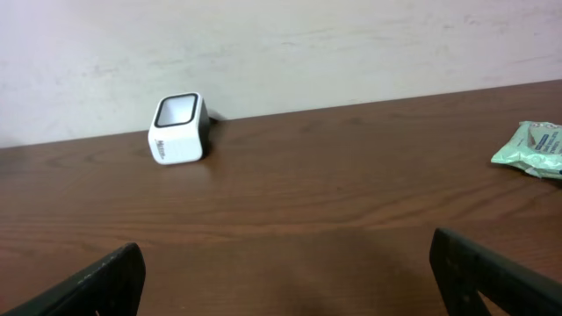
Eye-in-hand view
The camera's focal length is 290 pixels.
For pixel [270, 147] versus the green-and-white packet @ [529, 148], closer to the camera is the green-and-white packet @ [529, 148].
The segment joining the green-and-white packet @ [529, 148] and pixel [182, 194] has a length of 457 mm.
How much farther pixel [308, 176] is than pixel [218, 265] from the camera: 111 mm.
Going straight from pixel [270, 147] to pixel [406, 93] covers 298 mm.
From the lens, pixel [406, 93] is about 566 mm away.
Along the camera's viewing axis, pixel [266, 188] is 401 mm out.
